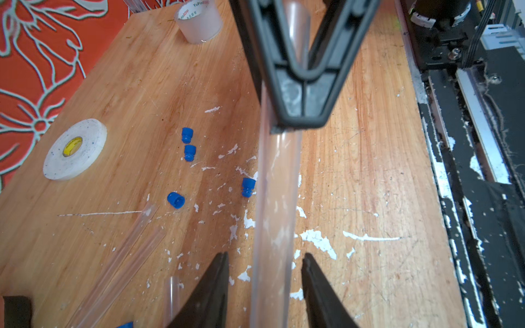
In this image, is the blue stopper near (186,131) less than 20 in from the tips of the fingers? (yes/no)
Yes.
